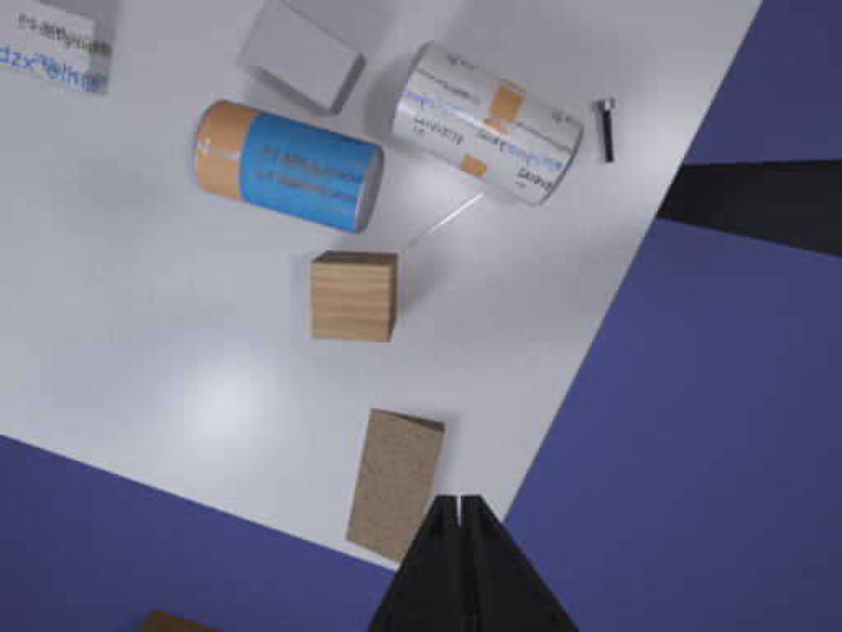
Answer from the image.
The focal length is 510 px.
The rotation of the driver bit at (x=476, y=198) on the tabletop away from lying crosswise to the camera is 36°.
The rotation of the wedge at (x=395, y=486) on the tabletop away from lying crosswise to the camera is 78°.
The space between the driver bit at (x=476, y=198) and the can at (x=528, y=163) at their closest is 2 centimetres.
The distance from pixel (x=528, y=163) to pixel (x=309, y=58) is 17 centimetres.
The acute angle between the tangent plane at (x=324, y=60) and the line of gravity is 90°.
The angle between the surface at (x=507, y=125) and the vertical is 83°.
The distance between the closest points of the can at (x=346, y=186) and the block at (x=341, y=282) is 2 centimetres.
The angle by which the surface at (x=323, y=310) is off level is 0°.
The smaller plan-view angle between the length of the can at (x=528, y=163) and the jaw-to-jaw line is 26°.
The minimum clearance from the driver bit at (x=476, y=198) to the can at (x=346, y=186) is 4 centimetres.
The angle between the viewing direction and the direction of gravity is 16°.
